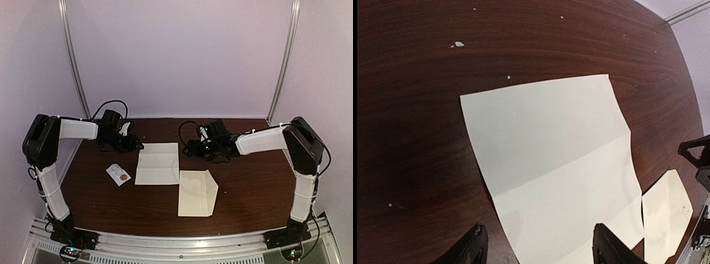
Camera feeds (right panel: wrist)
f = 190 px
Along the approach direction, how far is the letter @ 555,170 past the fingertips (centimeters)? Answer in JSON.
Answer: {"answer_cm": 7.9}
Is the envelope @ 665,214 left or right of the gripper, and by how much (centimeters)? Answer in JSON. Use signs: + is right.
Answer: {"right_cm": 24.4}
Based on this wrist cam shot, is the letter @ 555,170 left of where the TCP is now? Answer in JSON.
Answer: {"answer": false}
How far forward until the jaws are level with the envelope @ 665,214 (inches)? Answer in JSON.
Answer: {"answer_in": 5.2}
